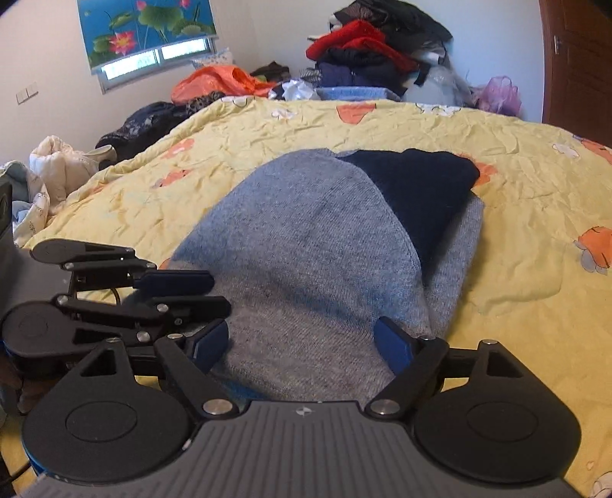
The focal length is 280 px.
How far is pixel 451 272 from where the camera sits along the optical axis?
15.4cm

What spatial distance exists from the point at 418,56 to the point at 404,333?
1.93 m

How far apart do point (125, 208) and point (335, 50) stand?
1.61m

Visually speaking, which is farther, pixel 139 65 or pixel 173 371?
pixel 139 65

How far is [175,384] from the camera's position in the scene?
62 millimetres

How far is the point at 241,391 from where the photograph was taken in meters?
0.13

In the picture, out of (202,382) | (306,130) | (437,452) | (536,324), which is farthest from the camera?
(306,130)

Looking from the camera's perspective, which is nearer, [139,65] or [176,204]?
[176,204]

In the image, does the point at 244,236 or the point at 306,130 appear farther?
the point at 306,130

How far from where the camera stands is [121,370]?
6.2 centimetres

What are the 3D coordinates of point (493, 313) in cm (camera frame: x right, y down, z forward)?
(12.3, 3.7, 15.1)

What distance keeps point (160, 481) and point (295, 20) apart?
2980mm

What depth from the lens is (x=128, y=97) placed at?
1633 mm

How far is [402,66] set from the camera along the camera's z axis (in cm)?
138.7

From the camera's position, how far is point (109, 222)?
0.36 metres

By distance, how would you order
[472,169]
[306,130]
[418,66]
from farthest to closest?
[418,66] → [306,130] → [472,169]

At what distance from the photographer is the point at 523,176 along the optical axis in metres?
0.27

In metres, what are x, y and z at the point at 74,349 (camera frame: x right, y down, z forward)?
(-0.106, 0.043, 0.096)

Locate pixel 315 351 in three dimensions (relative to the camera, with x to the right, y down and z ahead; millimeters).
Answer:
(7, 48, 140)

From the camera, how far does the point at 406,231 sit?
17.0cm

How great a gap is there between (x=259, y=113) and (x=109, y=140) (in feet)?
2.03

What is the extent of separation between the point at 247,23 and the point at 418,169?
3081 mm

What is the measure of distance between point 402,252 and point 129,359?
0.14 metres
